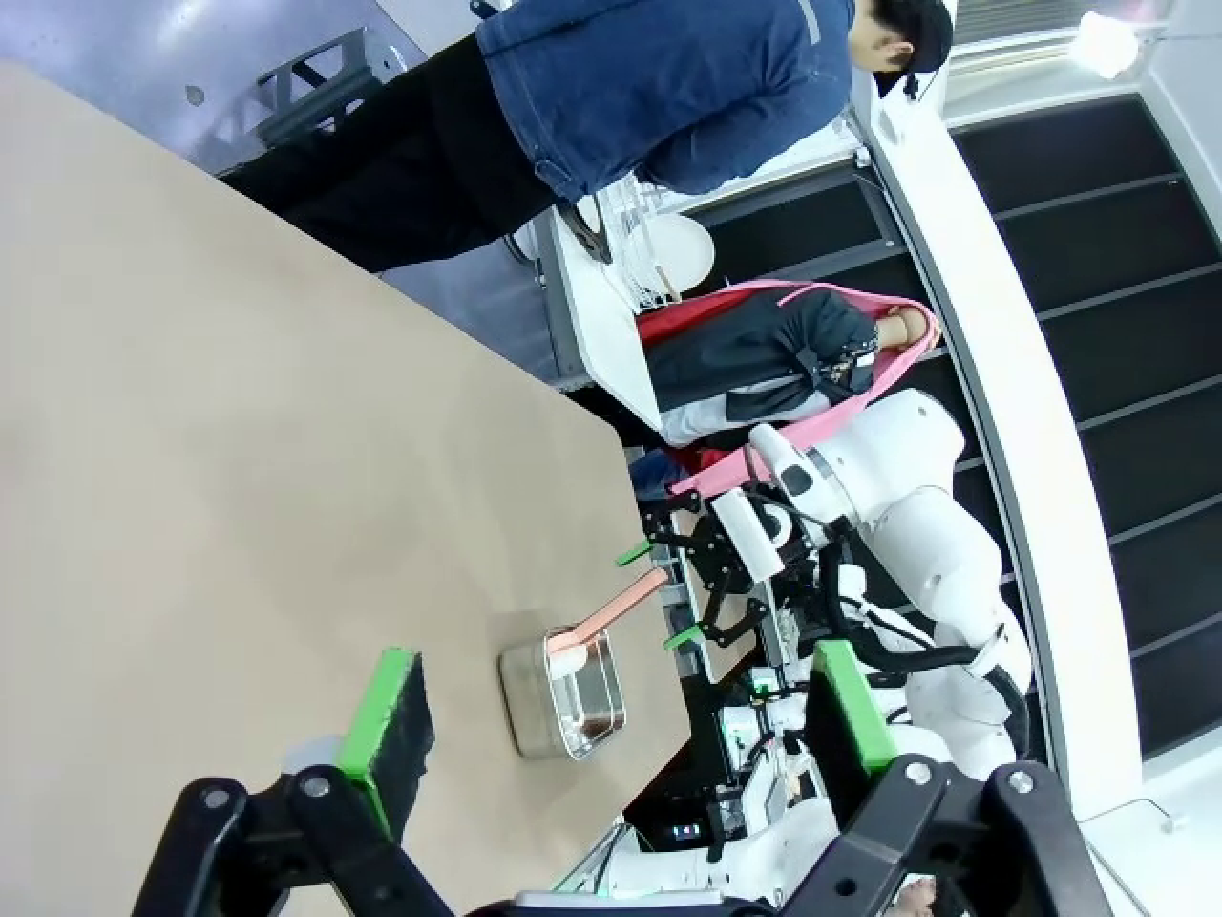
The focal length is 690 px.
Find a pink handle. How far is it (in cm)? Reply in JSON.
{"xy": [655, 577], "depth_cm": 66.2}
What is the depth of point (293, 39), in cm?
193.1
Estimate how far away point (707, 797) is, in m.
1.966
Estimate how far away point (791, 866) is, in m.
0.904
